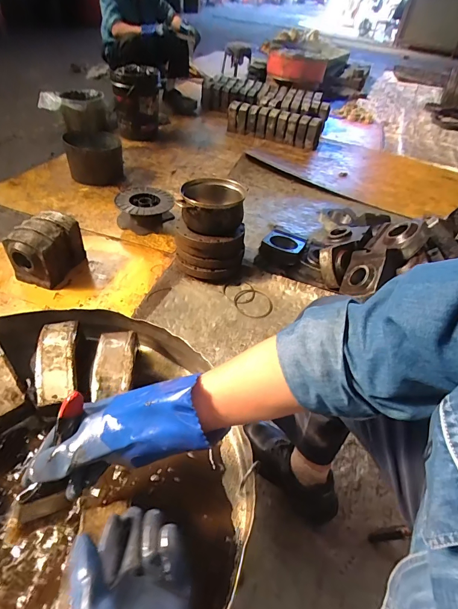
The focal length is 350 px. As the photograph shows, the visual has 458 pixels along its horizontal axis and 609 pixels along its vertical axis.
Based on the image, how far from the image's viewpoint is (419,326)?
0.254 metres

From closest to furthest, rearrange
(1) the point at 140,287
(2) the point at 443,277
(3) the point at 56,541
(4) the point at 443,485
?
(4) the point at 443,485 < (2) the point at 443,277 < (3) the point at 56,541 < (1) the point at 140,287

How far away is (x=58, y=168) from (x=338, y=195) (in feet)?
5.247

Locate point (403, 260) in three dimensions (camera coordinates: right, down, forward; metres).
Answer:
(0.631, -0.160, 1.284)

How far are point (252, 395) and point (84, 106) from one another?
9.077ft

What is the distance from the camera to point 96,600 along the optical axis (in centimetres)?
26.7

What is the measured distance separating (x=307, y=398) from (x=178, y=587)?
0.736 ft

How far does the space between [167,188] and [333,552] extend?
177.8cm

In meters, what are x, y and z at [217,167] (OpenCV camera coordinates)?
(-0.065, -0.791, 2.069)

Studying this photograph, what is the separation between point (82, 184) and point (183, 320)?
1189mm

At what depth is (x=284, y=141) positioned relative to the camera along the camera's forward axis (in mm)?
2597

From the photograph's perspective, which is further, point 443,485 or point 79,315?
point 79,315

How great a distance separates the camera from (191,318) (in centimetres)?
118.5

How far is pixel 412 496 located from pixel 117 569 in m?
0.382

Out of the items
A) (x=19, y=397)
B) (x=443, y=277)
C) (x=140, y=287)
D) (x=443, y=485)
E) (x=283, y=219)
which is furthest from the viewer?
(x=283, y=219)

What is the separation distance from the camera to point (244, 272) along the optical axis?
137.7 centimetres

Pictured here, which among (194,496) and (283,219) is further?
(283,219)

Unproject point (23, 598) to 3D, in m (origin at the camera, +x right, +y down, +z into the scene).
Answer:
(-0.246, 0.353, 0.408)

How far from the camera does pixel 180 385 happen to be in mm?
379

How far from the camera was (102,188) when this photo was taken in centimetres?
184.0

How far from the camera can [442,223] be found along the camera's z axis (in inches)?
56.06

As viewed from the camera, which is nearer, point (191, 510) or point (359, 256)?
point (191, 510)

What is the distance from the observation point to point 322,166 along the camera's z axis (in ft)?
7.980
